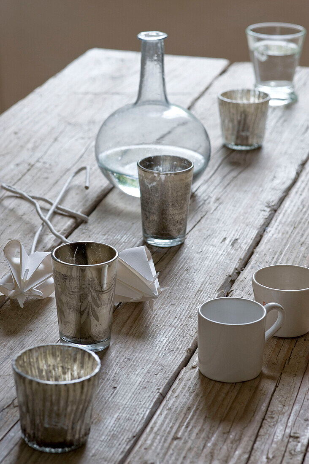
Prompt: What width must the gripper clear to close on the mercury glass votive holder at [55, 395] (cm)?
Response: 6.9

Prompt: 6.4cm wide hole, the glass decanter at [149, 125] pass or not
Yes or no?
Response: no

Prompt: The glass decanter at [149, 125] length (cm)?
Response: 24.6

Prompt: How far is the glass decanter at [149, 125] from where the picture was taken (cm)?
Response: 137.4

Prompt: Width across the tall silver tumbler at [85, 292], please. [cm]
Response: 6.1

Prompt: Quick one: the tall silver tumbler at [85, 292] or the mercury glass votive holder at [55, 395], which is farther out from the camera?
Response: tall silver tumbler

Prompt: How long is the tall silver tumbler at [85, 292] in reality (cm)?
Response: 11.0

